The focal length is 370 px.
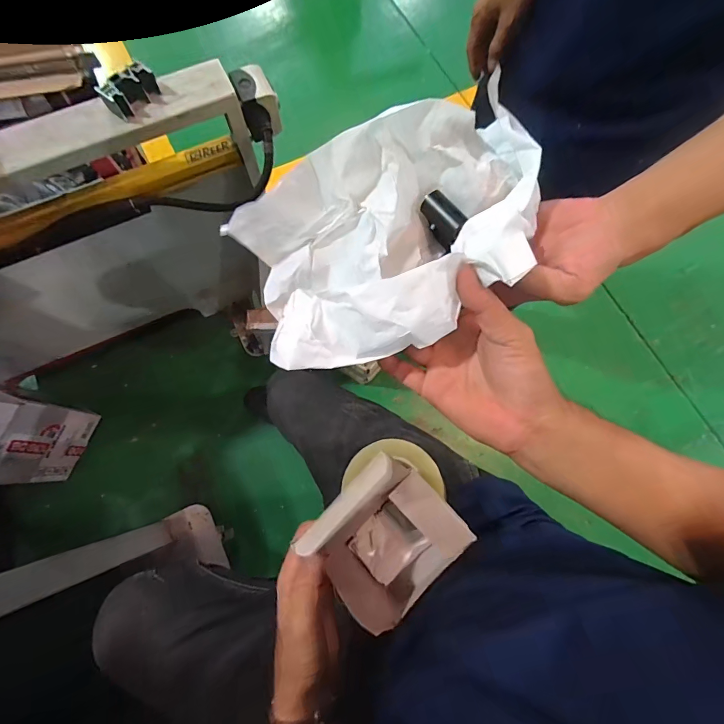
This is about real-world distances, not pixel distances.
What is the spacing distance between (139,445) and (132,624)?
2.761ft

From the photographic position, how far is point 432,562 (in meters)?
0.430

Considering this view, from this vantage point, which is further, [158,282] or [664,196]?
[158,282]

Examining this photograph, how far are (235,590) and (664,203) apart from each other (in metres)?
0.680

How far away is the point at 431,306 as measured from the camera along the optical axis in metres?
0.265

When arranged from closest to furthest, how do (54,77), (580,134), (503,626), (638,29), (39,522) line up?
(503,626), (638,29), (580,134), (54,77), (39,522)

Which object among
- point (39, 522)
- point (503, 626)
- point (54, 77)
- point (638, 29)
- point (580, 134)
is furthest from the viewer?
point (39, 522)

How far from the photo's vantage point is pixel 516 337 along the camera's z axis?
27.7 centimetres

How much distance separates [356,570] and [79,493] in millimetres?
1171

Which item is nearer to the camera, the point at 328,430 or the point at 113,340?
the point at 328,430

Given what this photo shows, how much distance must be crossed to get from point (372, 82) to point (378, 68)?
0.091 meters

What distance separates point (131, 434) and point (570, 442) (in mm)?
1336

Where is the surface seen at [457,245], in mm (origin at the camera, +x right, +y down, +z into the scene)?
(69, -85, 271)

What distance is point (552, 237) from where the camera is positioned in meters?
0.304

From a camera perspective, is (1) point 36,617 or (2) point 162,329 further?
(2) point 162,329

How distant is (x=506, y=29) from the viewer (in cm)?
53.9

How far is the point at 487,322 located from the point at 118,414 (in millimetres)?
1336

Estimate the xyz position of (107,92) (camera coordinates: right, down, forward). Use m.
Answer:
(-0.370, -0.392, 0.543)

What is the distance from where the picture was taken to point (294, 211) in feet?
0.922

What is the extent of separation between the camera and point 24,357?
1068mm

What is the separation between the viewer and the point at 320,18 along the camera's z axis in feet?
5.874

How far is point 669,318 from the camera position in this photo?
1258mm

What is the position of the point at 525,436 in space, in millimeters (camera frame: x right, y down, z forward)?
(123, 56, 282)
